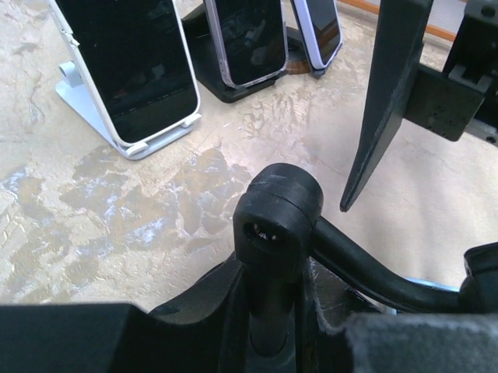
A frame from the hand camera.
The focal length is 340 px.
the phone stand at (194, 22) side relative to gripper (left/right) - left
distance, fingertips to the white stand at (70, 88) - 255 mm
